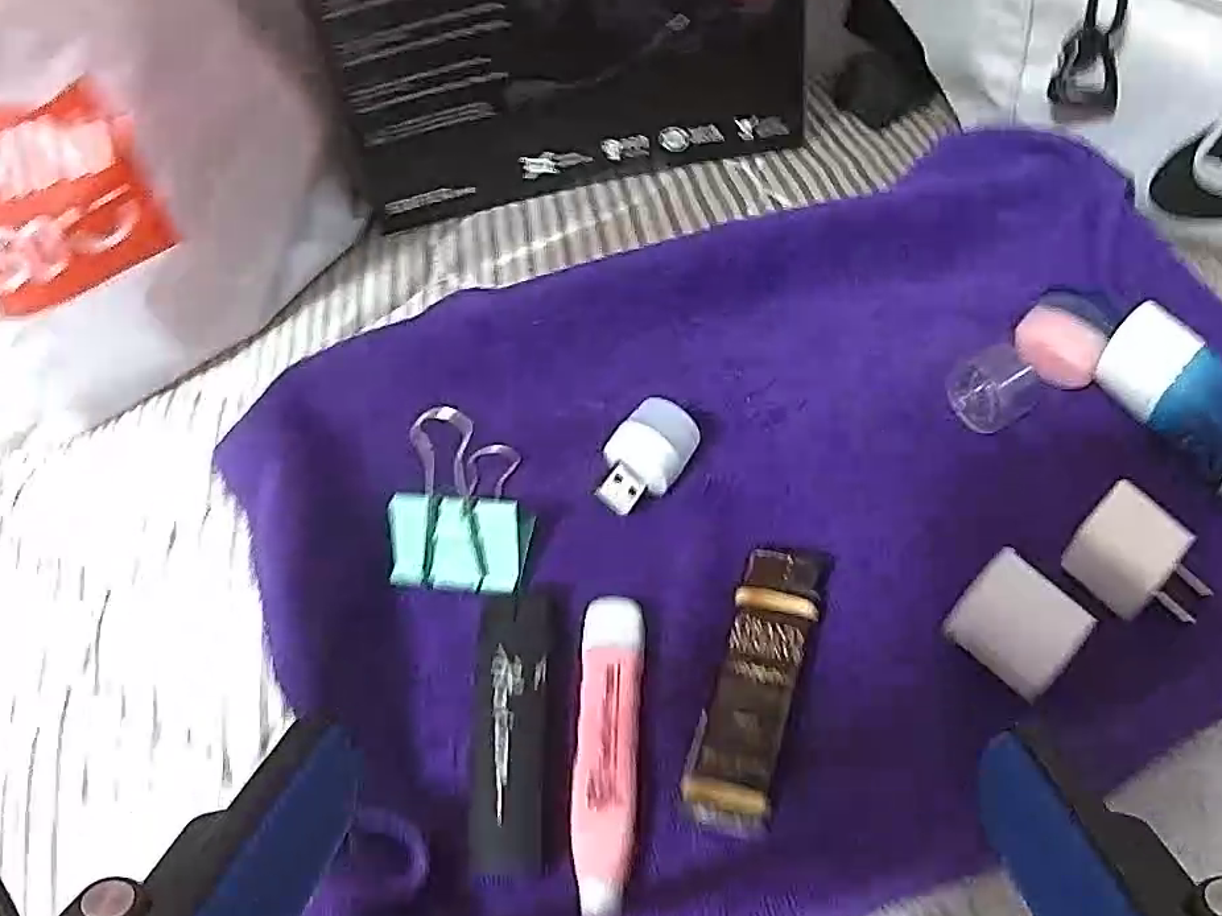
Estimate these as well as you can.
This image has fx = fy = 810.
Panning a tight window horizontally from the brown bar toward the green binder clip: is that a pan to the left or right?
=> left
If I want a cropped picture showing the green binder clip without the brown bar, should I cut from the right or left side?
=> right
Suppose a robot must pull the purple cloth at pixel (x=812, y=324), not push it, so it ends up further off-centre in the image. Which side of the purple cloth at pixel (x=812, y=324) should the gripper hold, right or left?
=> right
